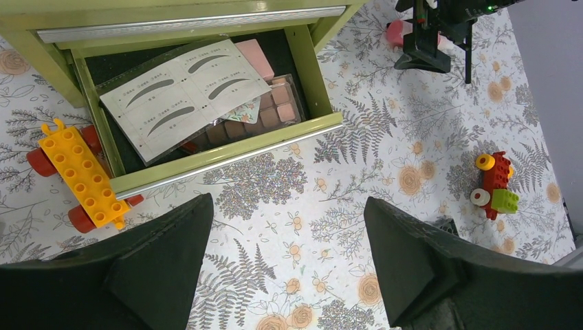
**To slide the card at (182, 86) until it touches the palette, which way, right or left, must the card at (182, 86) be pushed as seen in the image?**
right

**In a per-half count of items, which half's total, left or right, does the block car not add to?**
right

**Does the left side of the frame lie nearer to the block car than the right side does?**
yes

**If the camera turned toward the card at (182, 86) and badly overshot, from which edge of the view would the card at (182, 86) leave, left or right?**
right

